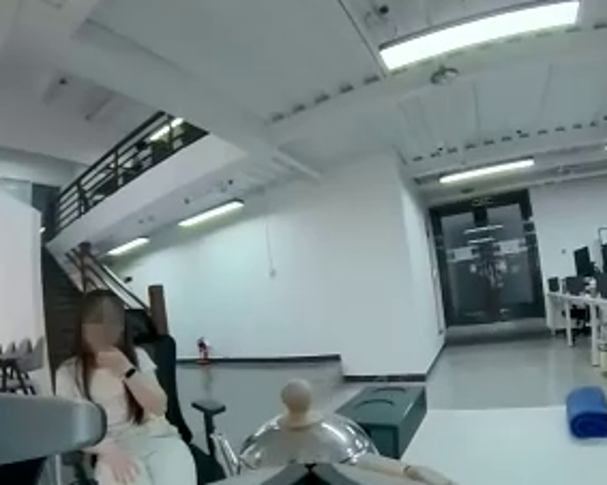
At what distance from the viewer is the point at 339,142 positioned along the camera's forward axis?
3782 millimetres

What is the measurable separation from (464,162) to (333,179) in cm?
176.9

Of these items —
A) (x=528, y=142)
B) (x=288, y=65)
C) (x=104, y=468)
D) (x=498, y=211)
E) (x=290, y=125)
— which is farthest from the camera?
(x=498, y=211)

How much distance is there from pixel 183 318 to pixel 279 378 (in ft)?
7.84

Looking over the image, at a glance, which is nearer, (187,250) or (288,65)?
(288,65)

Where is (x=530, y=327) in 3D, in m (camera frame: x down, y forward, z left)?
(1.193, 4.288, -3.556)

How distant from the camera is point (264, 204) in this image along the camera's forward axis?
4680mm

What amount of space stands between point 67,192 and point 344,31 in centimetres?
601.1

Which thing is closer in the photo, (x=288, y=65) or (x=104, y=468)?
(x=104, y=468)

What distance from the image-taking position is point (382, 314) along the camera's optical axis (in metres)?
3.62

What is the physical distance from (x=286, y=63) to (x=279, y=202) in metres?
2.29

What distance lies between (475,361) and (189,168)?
13.722 feet

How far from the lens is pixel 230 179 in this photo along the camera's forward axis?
4251 millimetres

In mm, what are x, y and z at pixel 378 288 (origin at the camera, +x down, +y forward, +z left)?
(522, 3694, -874)

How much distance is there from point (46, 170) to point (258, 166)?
169.57 inches

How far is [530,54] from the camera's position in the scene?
6.780ft

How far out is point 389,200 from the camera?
3789 mm

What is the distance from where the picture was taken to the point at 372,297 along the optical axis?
12.199 ft

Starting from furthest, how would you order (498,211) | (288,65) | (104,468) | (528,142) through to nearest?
(498,211), (528,142), (288,65), (104,468)

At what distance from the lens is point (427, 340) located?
3645 mm

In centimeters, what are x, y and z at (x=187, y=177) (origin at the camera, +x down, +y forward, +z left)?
(-78.4, 375.3, 133.8)

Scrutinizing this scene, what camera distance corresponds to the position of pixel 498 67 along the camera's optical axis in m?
2.21
